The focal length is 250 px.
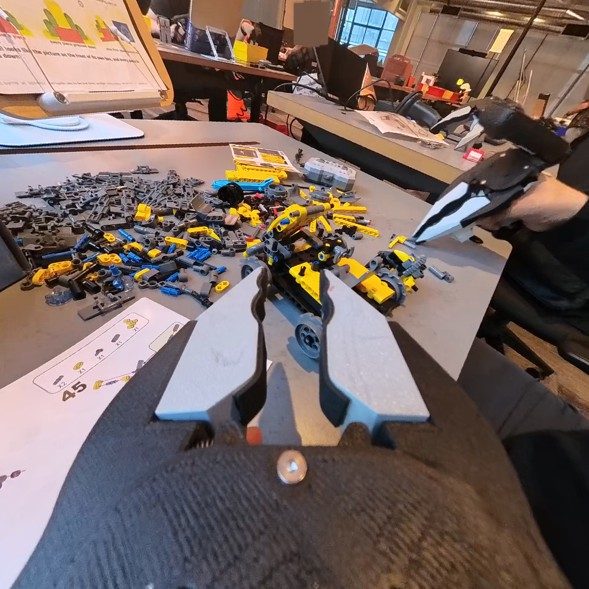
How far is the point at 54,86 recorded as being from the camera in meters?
0.313

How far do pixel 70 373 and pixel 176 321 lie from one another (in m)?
0.071

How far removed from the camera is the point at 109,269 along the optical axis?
0.227 meters

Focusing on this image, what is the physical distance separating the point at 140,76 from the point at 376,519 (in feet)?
2.059

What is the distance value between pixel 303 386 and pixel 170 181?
344 millimetres

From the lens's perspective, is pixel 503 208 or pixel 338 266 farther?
pixel 503 208

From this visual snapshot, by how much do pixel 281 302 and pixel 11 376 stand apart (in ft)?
0.628

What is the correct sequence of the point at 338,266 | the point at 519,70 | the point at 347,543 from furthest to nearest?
the point at 519,70
the point at 338,266
the point at 347,543

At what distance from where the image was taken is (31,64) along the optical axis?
0.970ft

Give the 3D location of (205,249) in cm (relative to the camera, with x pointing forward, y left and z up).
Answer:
(27.3, 9.8, 5.0)

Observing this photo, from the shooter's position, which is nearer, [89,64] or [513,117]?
[513,117]

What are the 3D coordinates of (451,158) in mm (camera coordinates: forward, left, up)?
(568, -360, 313)

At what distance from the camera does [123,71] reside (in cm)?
39.8

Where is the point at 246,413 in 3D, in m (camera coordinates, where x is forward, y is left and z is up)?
(0.073, 0.014, -0.035)

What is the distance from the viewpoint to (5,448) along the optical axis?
0.122 metres

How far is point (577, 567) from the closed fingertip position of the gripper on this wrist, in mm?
282

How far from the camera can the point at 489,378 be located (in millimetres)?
339

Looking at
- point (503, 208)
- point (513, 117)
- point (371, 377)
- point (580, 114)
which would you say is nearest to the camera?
point (371, 377)

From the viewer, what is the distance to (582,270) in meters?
0.343

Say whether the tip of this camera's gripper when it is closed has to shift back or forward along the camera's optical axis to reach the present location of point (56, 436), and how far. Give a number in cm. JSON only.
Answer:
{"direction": "back", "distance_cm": 2.1}

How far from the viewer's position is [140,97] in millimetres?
407

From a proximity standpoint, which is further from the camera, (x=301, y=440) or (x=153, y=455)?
(x=301, y=440)

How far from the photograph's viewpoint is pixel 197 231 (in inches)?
11.39

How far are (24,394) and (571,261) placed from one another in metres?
0.593

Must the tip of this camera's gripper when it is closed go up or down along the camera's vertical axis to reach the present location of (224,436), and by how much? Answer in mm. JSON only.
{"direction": "down", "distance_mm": 48}

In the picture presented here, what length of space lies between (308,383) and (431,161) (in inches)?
22.05

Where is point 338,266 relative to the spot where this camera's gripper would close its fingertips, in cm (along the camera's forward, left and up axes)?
(8.1, -4.2, 1.2)
